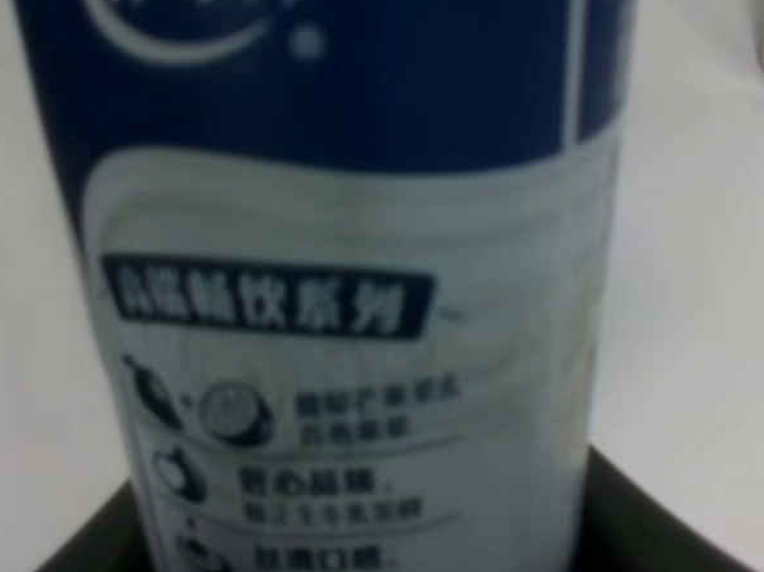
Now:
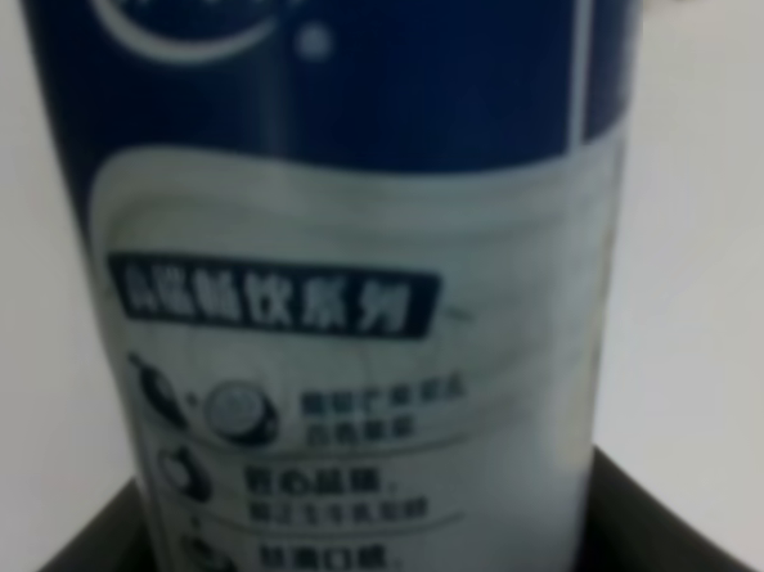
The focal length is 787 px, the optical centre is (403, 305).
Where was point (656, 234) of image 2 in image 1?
[711, 291]
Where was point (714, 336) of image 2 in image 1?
[759, 407]
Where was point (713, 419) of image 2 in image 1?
[747, 496]
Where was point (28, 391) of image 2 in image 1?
[11, 331]
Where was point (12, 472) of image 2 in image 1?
out of view
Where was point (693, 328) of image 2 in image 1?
[738, 395]
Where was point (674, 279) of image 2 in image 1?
[724, 340]
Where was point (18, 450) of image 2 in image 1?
out of view
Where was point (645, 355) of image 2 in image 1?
[683, 414]
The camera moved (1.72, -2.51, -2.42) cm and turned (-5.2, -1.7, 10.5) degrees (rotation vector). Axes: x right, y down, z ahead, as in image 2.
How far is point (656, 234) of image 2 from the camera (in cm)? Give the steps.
Match in image 1: (711, 291)
Lens distortion: small
With the camera's turn undone = (711, 291) rotated by (5.2, 1.7, -10.5) degrees = (727, 160)
Disparity in y = 160 - 234 = -74 px
Pixels from centre = 160 - 305 = -145 px
Depth = (focal length * move down - pixels from centre * move ahead) / disparity = (787 * (-2.51) - (-145) * (-2.42)) / (-74) = (-1975.37 - 350.9) / (-74) = -2326.27 / (-74) = 31.4 cm
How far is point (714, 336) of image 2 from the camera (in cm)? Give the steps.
Match in image 1: (759, 407)
Lens distortion: small
With the camera's turn undone = (759, 407) rotated by (5.2, 1.7, -10.5) degrees = (792, 267)
Disparity in x = 792 - 714 = 78 px
Pixels from centre = 792 - 403 = 389 px
Depth = (focal length * move right - pixels from centre * move ahead) / disparity = (787 * 1.72 - 389 * (-2.42)) / 78 = (1353.64 - (-941.38)) / 78 = 2295.02 / 78 = 29.4 cm
